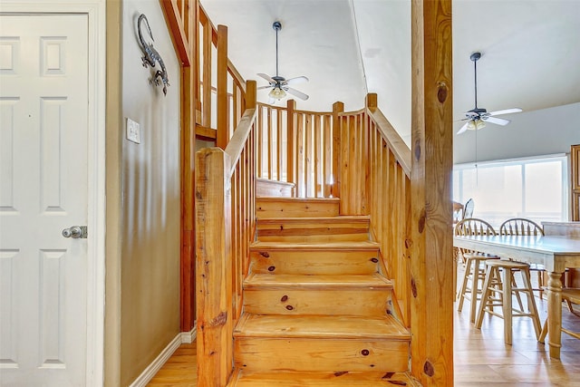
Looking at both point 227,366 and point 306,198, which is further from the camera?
point 306,198

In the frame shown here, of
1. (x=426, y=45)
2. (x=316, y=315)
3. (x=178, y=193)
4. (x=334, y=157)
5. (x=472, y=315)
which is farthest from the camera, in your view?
(x=334, y=157)

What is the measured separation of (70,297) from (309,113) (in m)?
2.94

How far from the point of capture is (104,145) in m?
1.57

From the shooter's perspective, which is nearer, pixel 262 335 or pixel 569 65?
pixel 262 335

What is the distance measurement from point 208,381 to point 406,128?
638 cm

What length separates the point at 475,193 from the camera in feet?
20.6

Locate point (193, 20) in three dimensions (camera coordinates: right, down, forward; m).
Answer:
(-0.80, -1.44, 2.50)

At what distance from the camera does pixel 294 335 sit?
161cm

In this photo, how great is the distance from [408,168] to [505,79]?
4.59 meters

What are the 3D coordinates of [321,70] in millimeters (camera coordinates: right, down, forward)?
(651, -2566, 6277)

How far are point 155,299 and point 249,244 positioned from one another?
0.70 m

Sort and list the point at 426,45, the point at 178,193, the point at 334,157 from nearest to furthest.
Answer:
the point at 426,45, the point at 178,193, the point at 334,157

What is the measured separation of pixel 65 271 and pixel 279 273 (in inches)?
49.1

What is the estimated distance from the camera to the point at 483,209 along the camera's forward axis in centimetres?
625

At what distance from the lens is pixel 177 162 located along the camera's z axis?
229 cm

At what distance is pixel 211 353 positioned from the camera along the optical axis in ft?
4.55

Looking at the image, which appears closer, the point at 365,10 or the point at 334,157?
the point at 334,157

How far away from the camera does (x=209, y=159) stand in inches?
55.4

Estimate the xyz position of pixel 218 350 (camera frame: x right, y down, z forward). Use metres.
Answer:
(-0.33, 0.73, 1.40)

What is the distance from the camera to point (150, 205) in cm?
189

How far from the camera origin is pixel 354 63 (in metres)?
6.13

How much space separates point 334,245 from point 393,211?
508mm
